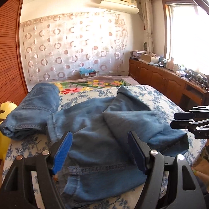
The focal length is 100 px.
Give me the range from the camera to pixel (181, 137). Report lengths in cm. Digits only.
18.1

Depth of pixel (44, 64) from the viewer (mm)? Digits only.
1627

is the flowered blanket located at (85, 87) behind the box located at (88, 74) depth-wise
Nope.

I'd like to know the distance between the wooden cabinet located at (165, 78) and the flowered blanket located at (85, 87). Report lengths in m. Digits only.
1.230

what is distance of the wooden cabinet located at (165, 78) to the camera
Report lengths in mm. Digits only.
1318

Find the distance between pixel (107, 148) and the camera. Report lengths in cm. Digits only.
17.5

